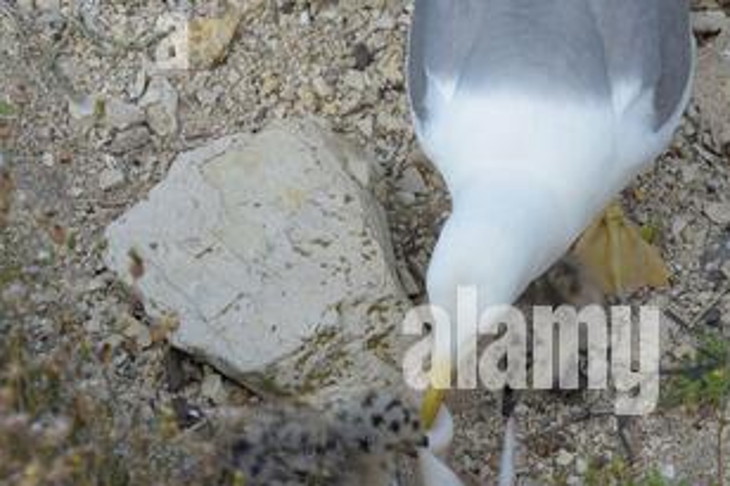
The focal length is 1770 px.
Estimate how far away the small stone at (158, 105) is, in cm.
418.0
